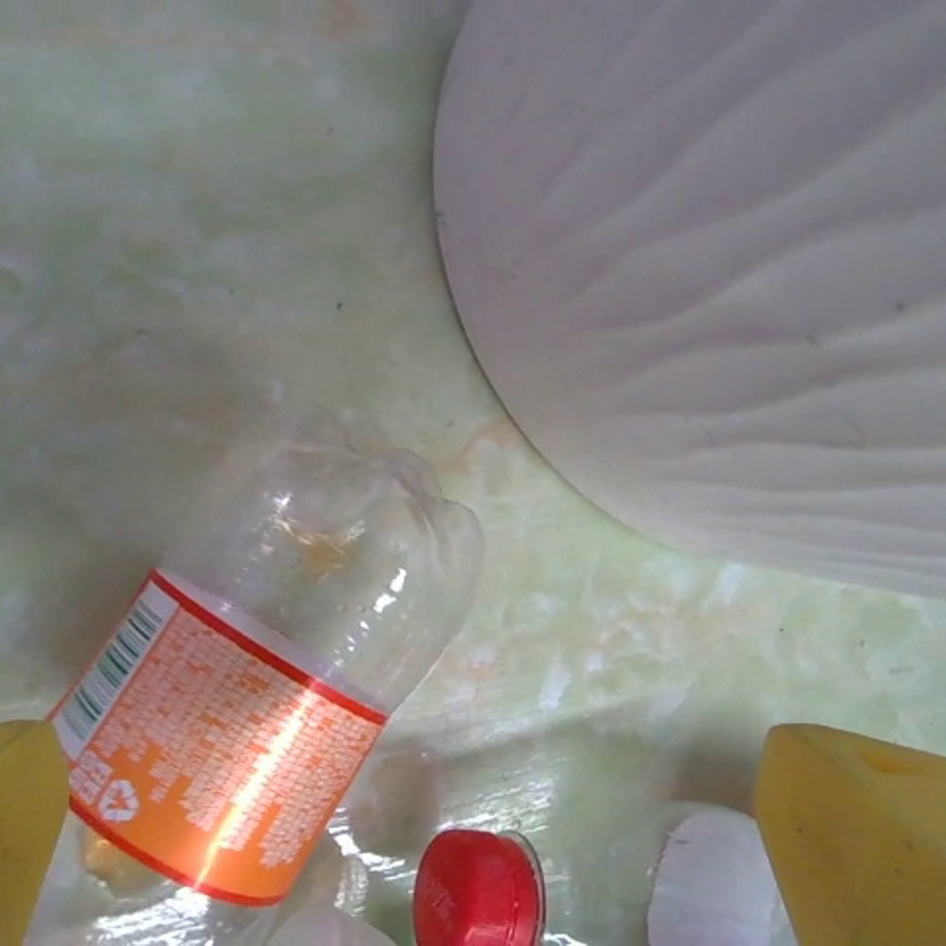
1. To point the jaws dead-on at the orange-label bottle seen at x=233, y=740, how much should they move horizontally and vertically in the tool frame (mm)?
The gripper should go 31 millimeters to the left and 35 millimeters down.
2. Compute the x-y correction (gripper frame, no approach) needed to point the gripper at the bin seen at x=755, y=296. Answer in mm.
To line the gripper up with the bin seen at x=755, y=296 in its own frame, it should move 50 millimeters to the right and 40 millimeters up.
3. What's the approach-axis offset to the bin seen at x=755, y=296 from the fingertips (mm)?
44 millimeters.
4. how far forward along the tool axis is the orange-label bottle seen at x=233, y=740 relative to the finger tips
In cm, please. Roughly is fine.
3 centimeters in the pointing direction.
